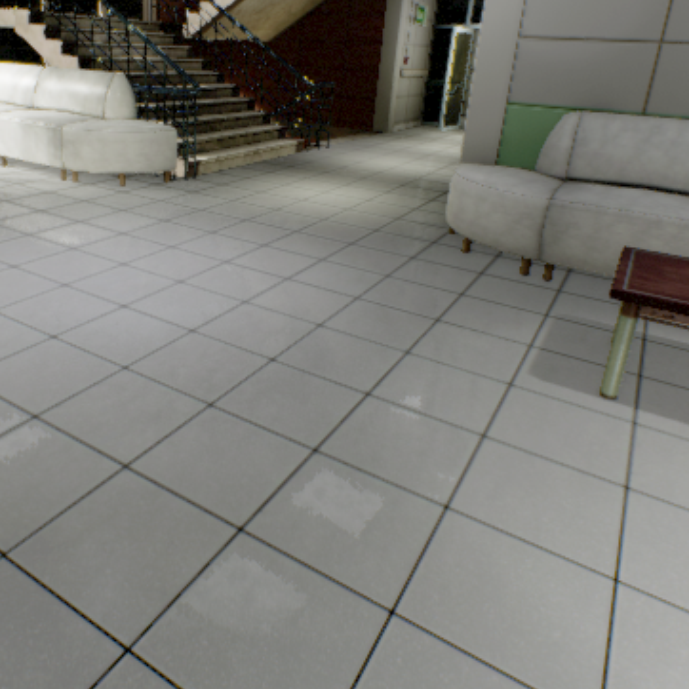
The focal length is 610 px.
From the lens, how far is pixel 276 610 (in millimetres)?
1779

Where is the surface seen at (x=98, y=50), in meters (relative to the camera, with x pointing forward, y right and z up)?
(7.09, -3.21, 3.85)

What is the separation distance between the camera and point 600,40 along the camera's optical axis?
449cm

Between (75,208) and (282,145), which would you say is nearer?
(75,208)

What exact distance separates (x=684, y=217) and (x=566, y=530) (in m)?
2.58

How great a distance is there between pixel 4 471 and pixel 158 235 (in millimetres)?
2837

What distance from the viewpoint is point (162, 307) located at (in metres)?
3.39

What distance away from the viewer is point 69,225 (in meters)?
4.55

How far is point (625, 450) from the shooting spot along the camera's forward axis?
2720 millimetres

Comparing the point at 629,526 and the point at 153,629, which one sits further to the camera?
the point at 629,526

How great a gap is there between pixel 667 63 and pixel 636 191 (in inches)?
38.1

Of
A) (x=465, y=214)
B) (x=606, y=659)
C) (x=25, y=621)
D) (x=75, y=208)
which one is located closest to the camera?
(x=25, y=621)

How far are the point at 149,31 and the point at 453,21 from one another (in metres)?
6.51

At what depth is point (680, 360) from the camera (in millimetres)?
3549

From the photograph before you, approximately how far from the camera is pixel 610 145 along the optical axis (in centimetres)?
454

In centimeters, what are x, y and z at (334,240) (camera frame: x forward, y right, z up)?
(486, -10, 85)

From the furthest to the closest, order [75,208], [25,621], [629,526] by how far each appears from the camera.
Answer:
1. [75,208]
2. [629,526]
3. [25,621]

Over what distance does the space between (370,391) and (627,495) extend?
39.8 inches

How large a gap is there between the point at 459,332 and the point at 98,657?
2490 millimetres

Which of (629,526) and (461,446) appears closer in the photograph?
(629,526)

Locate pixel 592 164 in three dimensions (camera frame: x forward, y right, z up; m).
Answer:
(4.59, 1.75, 1.33)

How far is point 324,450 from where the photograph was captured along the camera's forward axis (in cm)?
243

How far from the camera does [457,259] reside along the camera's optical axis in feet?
15.5
